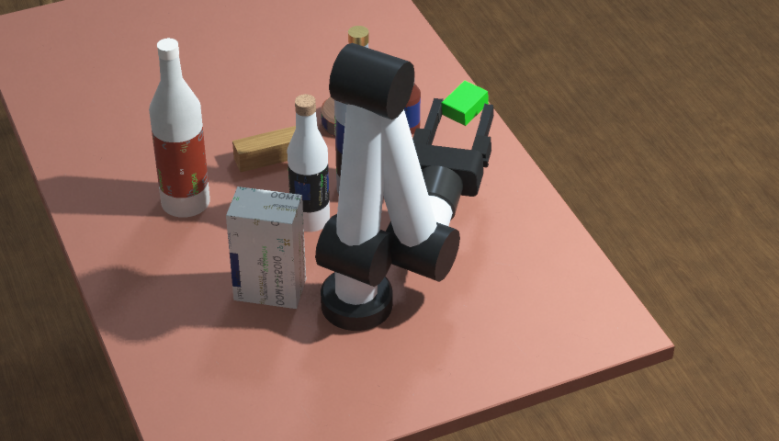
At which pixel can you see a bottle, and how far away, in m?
[178,139], 2.377 m

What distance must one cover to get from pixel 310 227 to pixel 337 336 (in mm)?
224

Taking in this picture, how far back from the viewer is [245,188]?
2.277 m

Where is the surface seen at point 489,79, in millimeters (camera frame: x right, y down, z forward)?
(242, -342, 3908)

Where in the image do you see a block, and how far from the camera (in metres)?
(262, 149), 2.545 metres

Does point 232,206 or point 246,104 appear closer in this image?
point 232,206

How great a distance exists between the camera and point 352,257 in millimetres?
2225

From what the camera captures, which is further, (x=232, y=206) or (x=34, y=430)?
(x=34, y=430)

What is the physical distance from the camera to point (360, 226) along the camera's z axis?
2207mm

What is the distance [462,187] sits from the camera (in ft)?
7.751

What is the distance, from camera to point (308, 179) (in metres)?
2.387

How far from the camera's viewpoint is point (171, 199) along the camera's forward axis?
246.3 centimetres

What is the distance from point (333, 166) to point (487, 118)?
0.922 feet

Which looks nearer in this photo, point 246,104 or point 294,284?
point 294,284

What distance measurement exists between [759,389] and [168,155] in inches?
54.35

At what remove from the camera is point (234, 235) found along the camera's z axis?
2260 mm

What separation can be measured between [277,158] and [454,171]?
35.0cm

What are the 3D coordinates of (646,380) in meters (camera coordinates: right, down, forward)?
(0.509, 0.318, 3.193)

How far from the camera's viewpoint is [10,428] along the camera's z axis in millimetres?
3102
